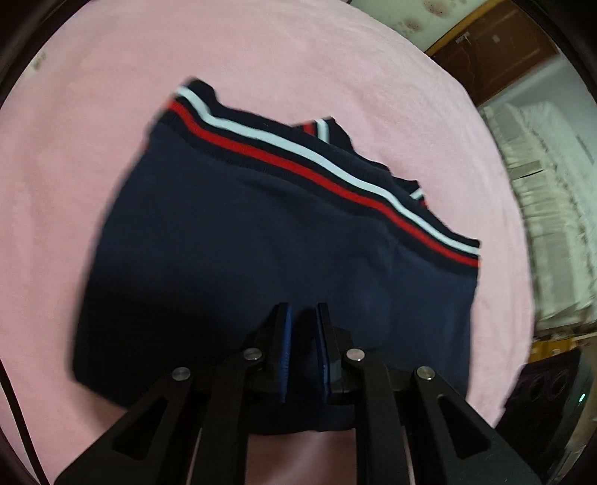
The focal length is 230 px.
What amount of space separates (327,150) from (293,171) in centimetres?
3.6

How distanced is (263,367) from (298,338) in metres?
0.048

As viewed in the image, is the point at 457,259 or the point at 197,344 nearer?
the point at 197,344

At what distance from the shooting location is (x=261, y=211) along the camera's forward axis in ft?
0.442

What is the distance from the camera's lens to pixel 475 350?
0.641ft

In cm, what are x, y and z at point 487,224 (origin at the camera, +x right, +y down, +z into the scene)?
(30.0, -4.2, 27.6)

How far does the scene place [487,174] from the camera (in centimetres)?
36.6

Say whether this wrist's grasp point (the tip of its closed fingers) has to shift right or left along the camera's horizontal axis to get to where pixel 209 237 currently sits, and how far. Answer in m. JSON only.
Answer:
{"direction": "left", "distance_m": 0.050}

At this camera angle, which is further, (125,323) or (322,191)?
(322,191)

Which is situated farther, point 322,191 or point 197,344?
point 322,191

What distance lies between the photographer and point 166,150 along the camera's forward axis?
0.404 ft

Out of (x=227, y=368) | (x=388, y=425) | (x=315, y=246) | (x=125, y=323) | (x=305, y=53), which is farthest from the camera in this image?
(x=305, y=53)

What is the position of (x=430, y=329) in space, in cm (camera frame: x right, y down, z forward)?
(10.8, 6.6, 16.0)

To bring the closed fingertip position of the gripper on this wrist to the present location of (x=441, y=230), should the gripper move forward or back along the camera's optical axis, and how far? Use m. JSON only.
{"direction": "forward", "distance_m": 0.045}

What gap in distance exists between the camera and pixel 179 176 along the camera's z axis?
0.121 metres

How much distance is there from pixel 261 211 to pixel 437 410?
130 mm

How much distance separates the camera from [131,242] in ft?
0.341

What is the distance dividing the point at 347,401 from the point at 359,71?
13.88 inches

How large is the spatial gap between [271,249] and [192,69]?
171 mm

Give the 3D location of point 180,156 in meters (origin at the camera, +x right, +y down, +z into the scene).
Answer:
(-0.078, -0.061, 0.125)

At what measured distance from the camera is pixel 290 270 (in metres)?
0.135

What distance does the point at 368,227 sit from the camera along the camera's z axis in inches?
6.08

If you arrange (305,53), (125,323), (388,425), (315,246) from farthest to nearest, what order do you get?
(305,53)
(315,246)
(125,323)
(388,425)

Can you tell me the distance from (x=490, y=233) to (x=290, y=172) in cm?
33.6

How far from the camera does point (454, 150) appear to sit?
0.296 meters

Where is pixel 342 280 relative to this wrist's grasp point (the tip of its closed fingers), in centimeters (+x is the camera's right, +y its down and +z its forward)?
(2.7, -1.5, 1.2)

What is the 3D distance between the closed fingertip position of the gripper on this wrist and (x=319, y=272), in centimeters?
2.6
